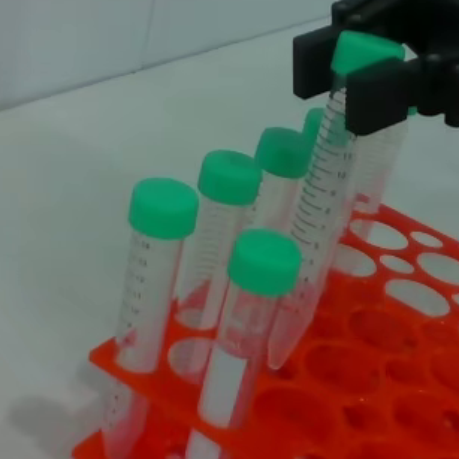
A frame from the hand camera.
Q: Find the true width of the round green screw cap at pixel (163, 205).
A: 19 millimetres
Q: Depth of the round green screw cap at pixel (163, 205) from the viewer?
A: 259 millimetres
